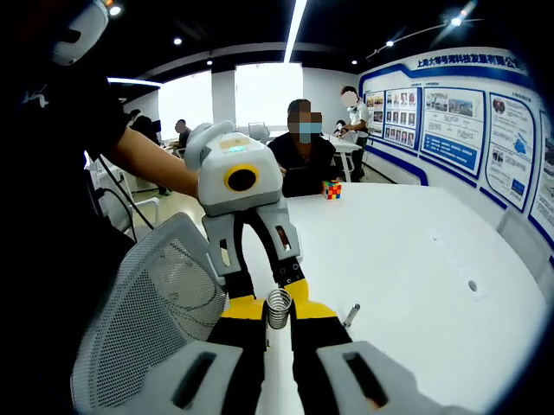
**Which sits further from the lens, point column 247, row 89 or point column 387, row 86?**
point column 247, row 89

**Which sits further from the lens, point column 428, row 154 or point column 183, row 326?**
point column 428, row 154

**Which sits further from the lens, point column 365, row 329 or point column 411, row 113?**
point column 411, row 113

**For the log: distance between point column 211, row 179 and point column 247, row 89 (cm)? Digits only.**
492

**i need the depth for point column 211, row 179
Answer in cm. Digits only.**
13

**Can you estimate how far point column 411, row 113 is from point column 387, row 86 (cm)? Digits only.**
97

